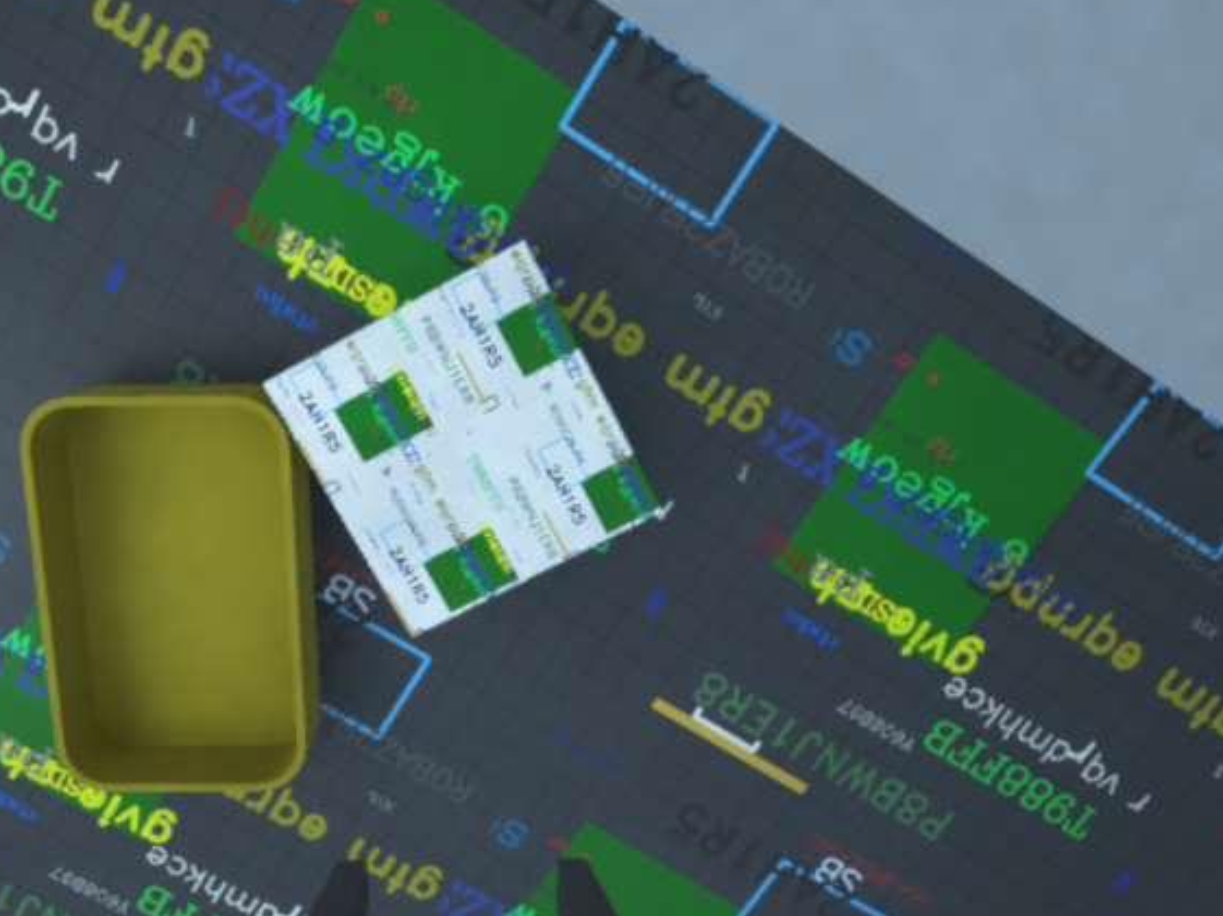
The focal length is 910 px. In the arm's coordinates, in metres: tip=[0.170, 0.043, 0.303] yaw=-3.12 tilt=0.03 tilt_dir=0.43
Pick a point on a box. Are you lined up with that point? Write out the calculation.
Box: pixel (465, 441)
Going straight down, the gripper lands at: (479, 475)
Error right in the image ≈ -0.006 m
Error up in the image ≈ 0.015 m
Image right, in the arm's axes = (cos(yaw), sin(yaw)) = (cos(-3.12), sin(-3.12)) = (-1.000, -0.022)
Image up, in the arm's axes = (-sin(yaw), cos(yaw)) = (0.022, -1.000)
Move = error right · image right + error up · image up = -0.006 · (-1.000, -0.022) + 0.015 · (0.022, -1.000) = (0.006, -0.015) m
Goal = tip + move = (0.170, 0.043) + (0.006, -0.015) = (0.176, 0.028) m
Distance to move = √(0.006² + (-0.015)²) = 0.016 m
Lined up (within 0.02 m)? 0.016 < 0.02, so yes
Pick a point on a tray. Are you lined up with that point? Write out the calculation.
Tray: pixel (173, 585)
Going straight down, the gripper lands at: (479, 475)
Error right in the image ≈ -0.150 m
Error up in the image ≈ -0.064 m
Image right, in the arm's axes = (cos(yaw), sin(yaw)) = (cos(-3.12), sin(-3.12)) = (-1.000, -0.022)
Image up, in the arm's axes = (-sin(yaw), cos(yaw)) = (0.022, -1.000)
Move = error right · image right + error up · image up = -0.150 · (-1.000, -0.022) + (-0.064) · (0.022, -1.000) = (0.149, 0.067) m
Goal = tip + move = (0.170, 0.043) + (0.149, 0.067) = (0.319, 0.110) m
Distance to move = √(0.149² + 0.067²) = 0.163 m
Lined up (within 0.02 m)? 0.163 ≥ 0.02, so no
